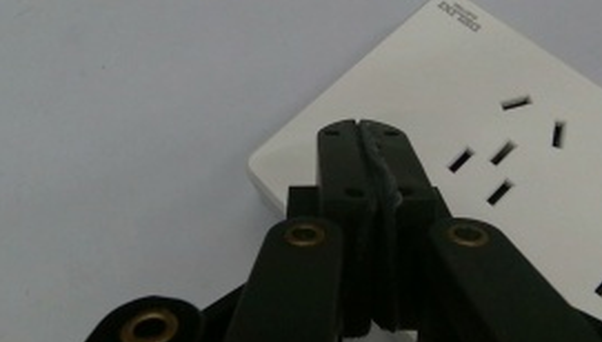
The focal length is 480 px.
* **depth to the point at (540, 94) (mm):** 128
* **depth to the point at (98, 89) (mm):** 183
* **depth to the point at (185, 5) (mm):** 193
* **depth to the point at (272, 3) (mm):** 186
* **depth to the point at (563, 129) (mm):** 124
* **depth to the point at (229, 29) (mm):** 184
